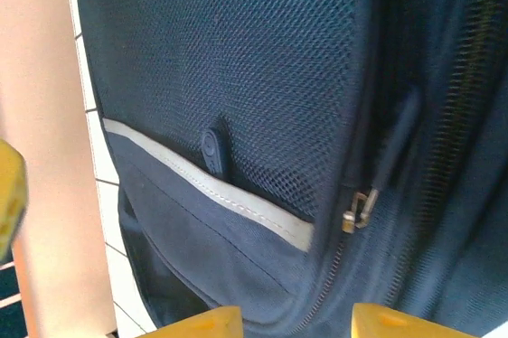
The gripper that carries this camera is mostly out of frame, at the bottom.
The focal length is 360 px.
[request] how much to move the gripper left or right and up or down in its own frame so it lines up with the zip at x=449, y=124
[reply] The gripper should go 4.0 centimeters to the right and 4.6 centimeters up.
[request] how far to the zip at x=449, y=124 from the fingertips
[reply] That's about 6.5 centimeters.
